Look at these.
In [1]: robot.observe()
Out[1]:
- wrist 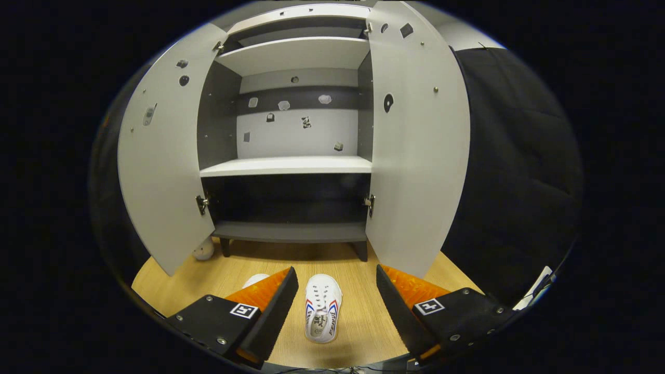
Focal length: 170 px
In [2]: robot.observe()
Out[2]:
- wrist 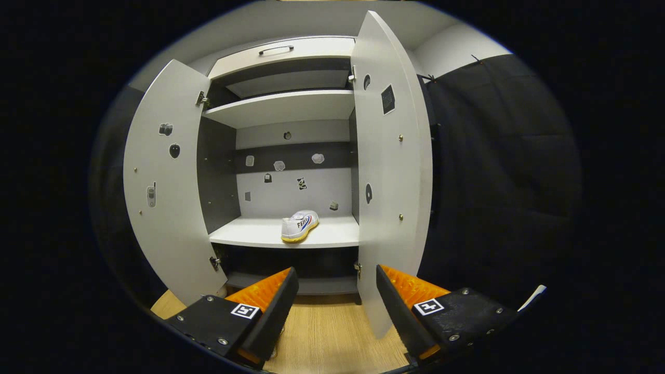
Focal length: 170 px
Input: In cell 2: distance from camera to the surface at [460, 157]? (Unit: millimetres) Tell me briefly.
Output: Its depth is about 736 millimeters.
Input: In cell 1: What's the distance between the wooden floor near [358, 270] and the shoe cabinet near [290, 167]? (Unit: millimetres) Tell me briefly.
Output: I'd say 421 millimeters.
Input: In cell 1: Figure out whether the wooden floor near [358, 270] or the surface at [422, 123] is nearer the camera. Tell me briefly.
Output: Going with the surface at [422, 123].
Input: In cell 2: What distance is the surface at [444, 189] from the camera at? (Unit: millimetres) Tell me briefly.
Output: Close to 862 millimeters.
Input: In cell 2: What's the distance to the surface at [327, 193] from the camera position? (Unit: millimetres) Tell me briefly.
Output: About 700 millimeters.
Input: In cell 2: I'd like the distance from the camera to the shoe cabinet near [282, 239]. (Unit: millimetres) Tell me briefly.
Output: The depth is 426 millimeters.
